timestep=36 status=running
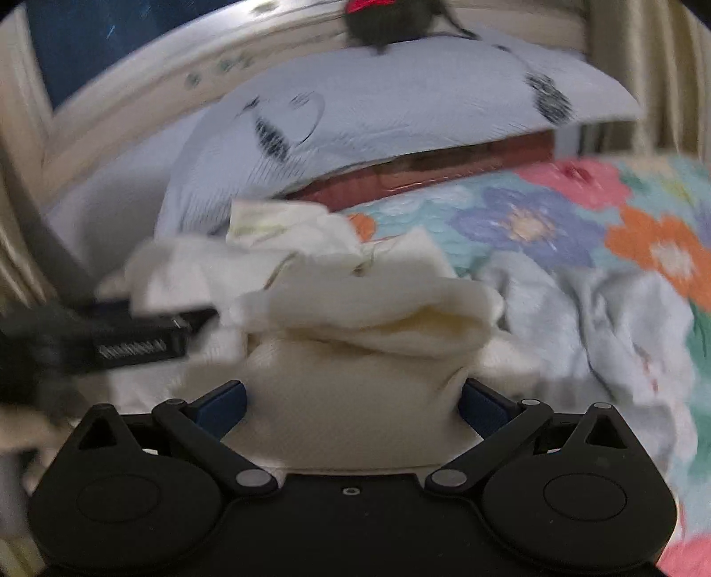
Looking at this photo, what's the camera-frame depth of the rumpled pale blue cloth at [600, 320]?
17.4 cm
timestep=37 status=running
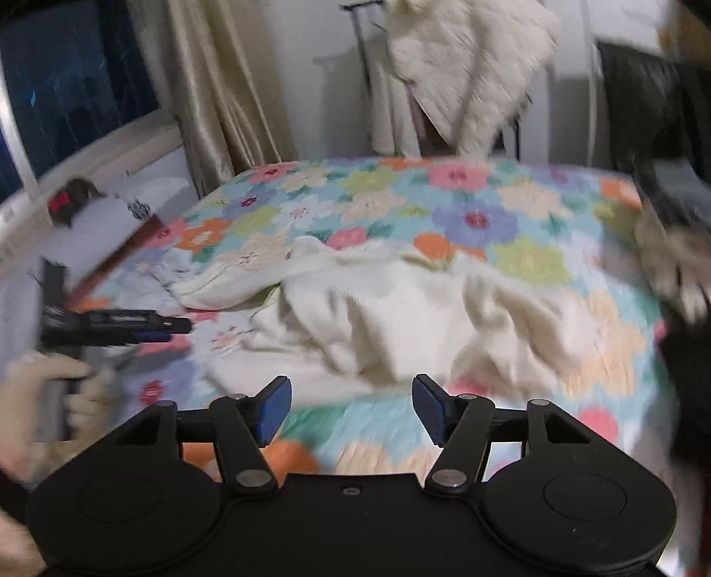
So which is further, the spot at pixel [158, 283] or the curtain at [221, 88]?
the curtain at [221, 88]
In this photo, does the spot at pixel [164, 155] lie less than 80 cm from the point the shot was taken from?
no
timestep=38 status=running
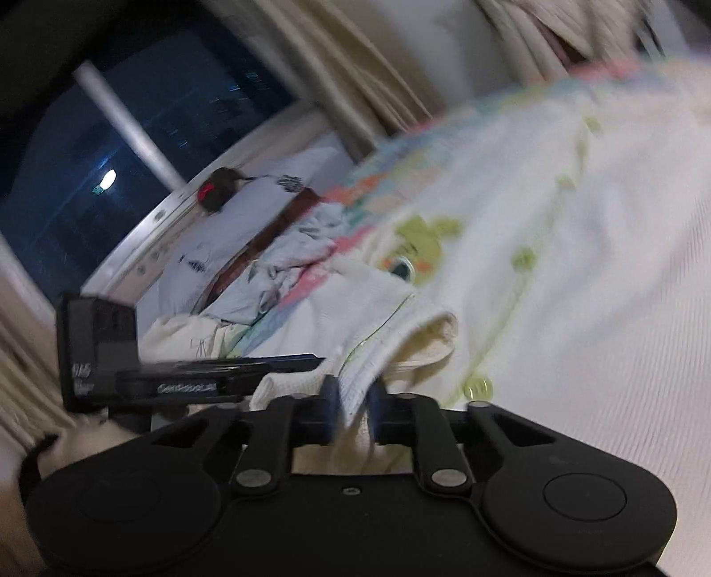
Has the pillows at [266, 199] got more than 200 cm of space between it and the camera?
no
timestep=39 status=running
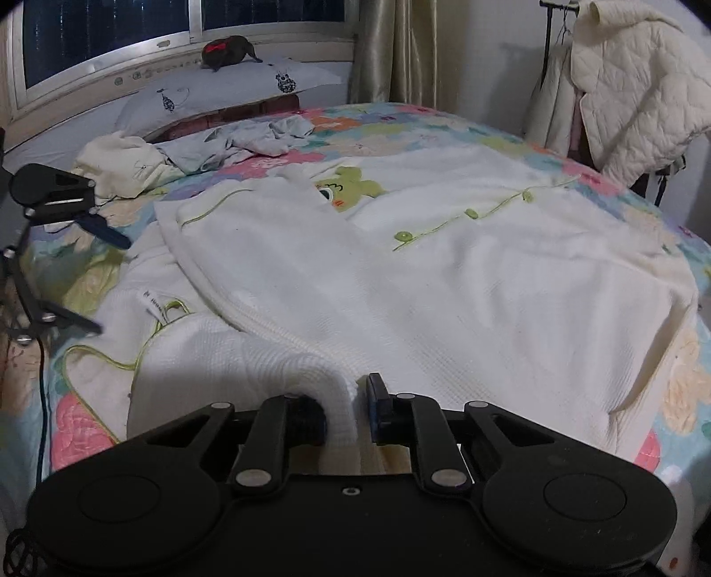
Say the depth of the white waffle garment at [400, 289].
24.6 cm
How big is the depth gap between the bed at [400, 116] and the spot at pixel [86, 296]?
53.5 cm
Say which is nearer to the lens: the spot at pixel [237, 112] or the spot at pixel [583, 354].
the spot at pixel [583, 354]
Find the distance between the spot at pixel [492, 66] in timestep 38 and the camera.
104.2 cm
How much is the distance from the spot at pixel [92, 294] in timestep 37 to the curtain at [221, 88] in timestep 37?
83.6 cm
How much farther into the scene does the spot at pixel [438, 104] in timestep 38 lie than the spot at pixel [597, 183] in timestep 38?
107.5 cm
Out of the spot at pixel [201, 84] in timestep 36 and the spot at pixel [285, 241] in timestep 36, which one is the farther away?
the spot at pixel [201, 84] in timestep 36
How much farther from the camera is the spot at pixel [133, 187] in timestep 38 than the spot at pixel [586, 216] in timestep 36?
74.5 cm
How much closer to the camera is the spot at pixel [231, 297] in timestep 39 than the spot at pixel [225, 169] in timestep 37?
89.4 cm
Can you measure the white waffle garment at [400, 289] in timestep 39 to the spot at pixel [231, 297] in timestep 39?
12.6 cm
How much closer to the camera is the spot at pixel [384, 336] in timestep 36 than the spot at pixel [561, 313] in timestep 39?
10.9 cm
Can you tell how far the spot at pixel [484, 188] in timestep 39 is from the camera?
37.9 cm
